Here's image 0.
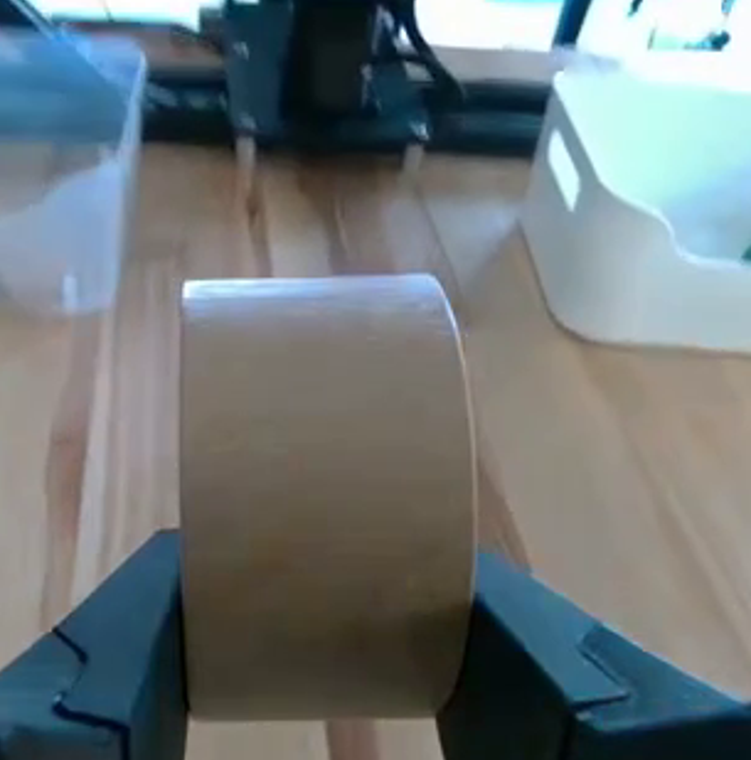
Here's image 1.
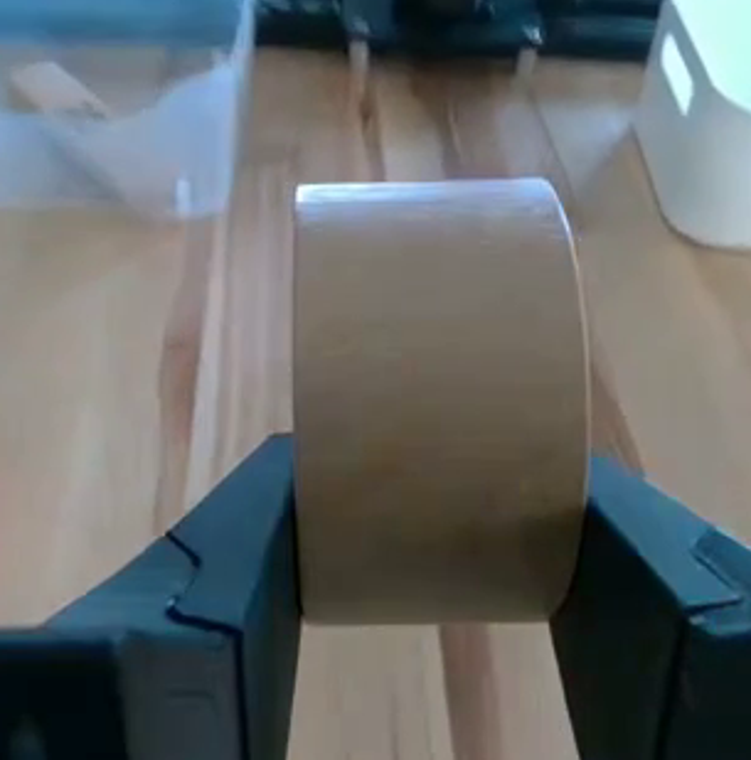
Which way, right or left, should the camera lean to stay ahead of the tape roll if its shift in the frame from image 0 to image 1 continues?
Right.

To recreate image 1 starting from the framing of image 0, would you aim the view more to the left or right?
Left.

